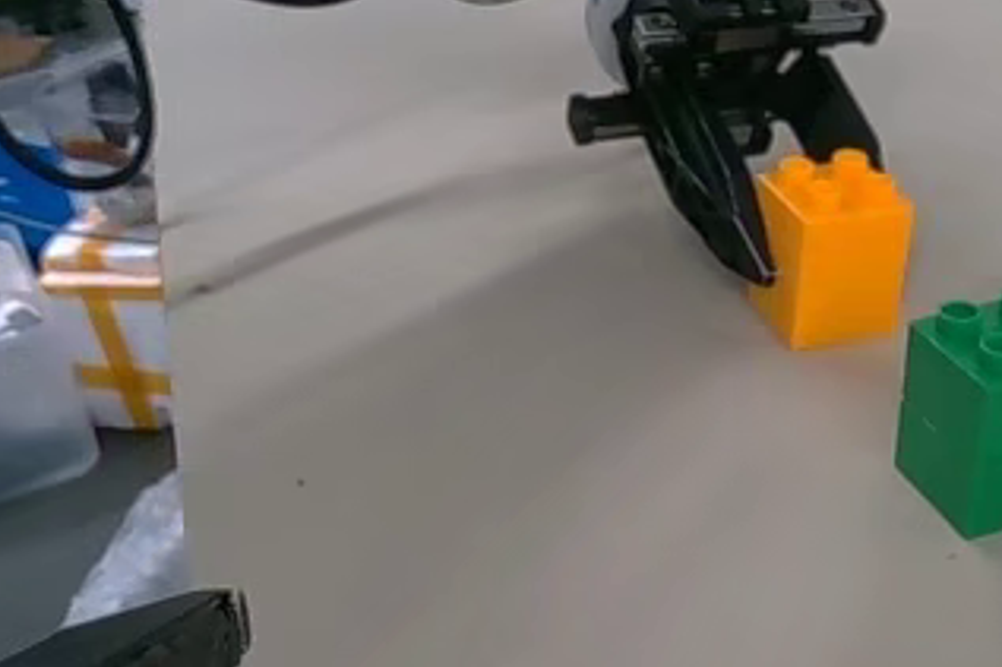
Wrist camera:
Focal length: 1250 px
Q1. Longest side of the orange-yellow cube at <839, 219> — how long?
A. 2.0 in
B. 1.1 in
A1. A. 2.0 in

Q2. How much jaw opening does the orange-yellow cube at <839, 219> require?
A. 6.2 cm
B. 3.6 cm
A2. B. 3.6 cm

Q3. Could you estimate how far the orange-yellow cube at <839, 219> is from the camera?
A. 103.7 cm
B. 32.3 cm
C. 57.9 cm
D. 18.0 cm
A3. B. 32.3 cm

